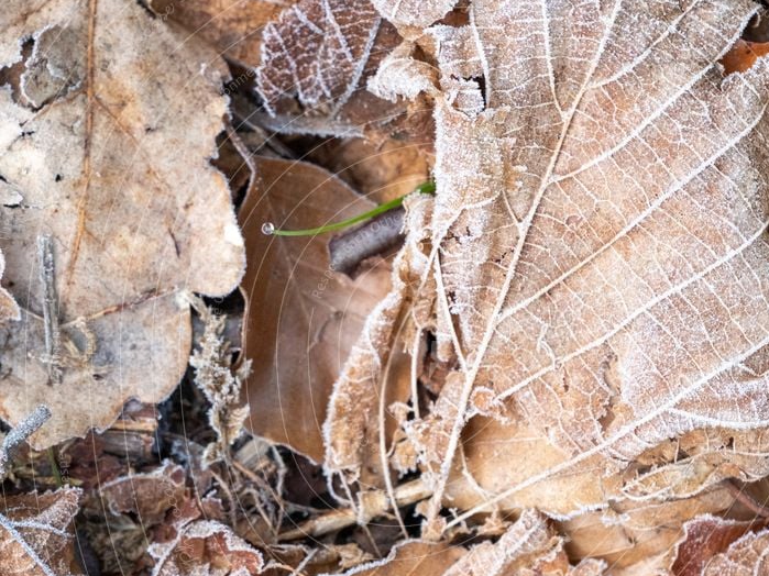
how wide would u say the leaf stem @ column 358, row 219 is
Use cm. About 0.1 cm.
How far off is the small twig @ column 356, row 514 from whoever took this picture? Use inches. About 8.3 in.
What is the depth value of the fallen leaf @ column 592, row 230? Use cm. About 19.5 cm.
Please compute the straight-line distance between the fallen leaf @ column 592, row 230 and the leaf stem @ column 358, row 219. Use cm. About 3.8 cm.
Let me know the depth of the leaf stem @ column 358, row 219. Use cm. About 20.7 cm.
